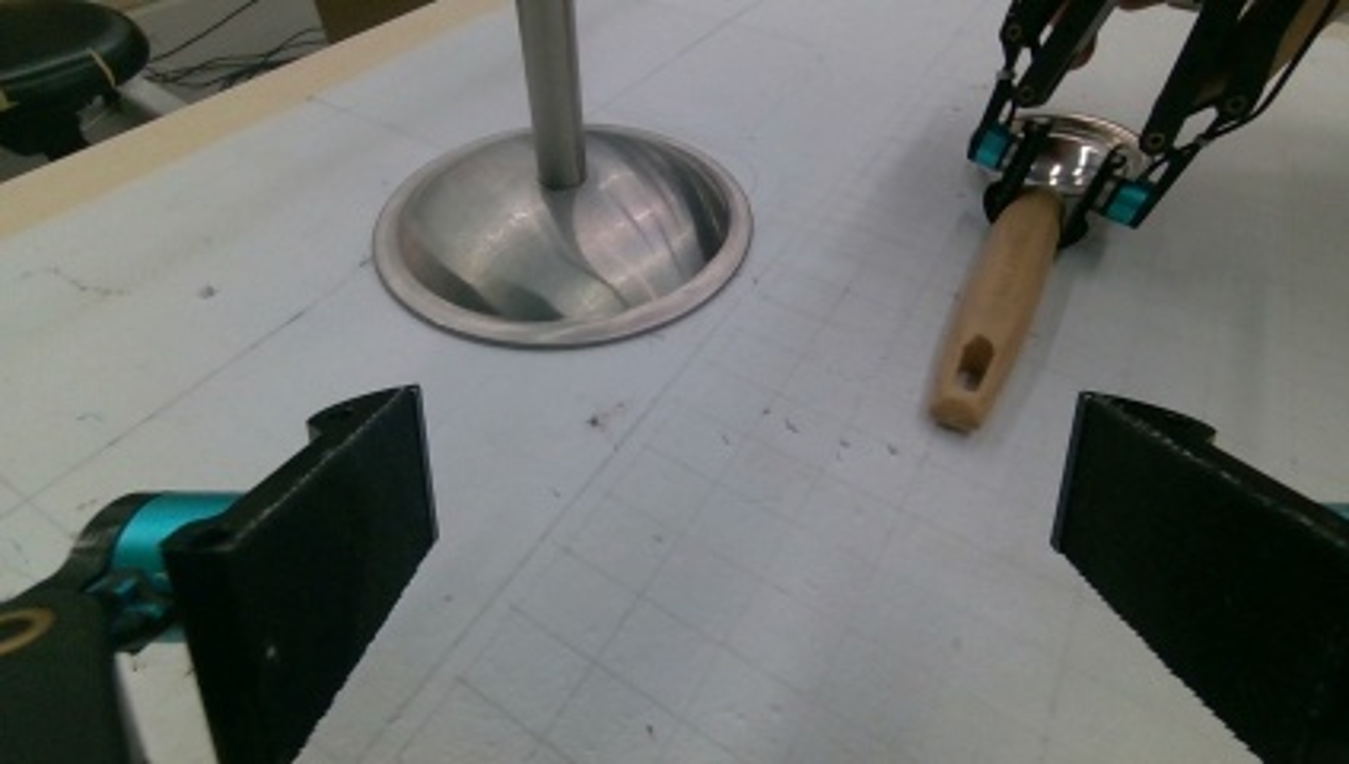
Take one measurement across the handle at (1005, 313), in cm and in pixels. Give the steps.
Real size ≈ 2.4 cm
Edge pixels: (962, 295), (1030, 323)
Size in the image = √((1030 − 962)² + (323 − 295)²) = 74 px
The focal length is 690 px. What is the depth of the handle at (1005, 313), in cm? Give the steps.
Distance = focal length × real size ÷ size in the image = 690 × 2.4 ÷ 74 = 22.4 cm
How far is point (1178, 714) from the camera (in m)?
0.159
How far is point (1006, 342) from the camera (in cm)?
22.3
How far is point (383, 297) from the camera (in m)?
0.250
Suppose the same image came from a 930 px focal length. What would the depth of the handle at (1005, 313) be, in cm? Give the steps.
Distance = focal length × real size ÷ size in the image = 930 × 2.4 ÷ 74 = 30.2 cm
